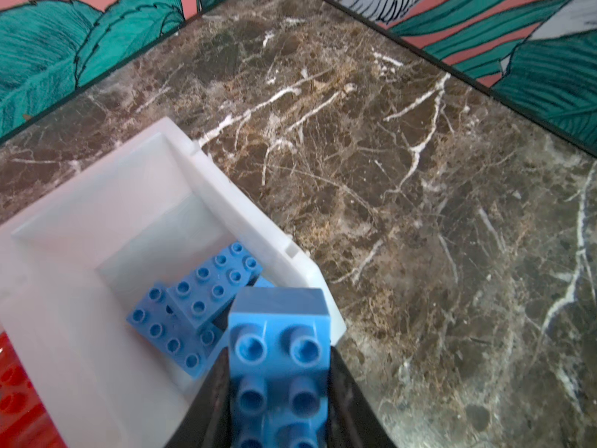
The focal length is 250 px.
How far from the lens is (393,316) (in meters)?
0.215

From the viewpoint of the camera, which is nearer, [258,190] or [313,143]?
[258,190]

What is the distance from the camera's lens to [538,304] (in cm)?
23.2

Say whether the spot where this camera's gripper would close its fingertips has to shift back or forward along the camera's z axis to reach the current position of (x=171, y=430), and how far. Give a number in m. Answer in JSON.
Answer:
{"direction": "forward", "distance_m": 0.037}

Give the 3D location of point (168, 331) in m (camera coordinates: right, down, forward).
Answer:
(-0.089, 0.068, 0.166)

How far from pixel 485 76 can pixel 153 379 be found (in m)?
0.512

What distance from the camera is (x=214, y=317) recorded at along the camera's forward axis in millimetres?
168

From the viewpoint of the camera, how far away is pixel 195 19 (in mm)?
339

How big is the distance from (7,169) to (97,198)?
16.8cm

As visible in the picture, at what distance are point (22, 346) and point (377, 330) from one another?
21.9cm

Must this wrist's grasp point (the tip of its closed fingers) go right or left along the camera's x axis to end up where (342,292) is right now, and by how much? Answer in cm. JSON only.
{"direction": "right", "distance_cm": 4.5}

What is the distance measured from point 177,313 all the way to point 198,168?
91 millimetres

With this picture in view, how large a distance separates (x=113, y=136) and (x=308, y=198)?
209 mm

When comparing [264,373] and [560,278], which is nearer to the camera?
[264,373]

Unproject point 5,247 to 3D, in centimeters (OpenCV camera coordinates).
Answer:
(-15.9, 1.2, 12.4)

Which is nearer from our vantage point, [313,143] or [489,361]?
[489,361]

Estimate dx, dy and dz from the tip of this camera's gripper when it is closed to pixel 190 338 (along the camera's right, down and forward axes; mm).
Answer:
(-65, 24, 71)

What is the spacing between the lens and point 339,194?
249mm

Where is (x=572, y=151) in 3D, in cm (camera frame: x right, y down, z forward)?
(29.4, -7.3, 29.5)

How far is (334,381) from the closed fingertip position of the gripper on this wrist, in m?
0.026

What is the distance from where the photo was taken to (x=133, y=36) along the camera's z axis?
0.304 m

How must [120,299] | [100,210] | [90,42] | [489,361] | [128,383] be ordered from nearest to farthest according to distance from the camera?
[128,383], [100,210], [120,299], [489,361], [90,42]

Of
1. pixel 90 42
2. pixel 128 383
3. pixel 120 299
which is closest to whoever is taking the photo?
pixel 128 383

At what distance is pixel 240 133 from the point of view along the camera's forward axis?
261mm

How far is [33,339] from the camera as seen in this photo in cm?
11.2

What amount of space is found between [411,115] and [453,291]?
0.181 metres

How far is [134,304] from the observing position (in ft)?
0.618
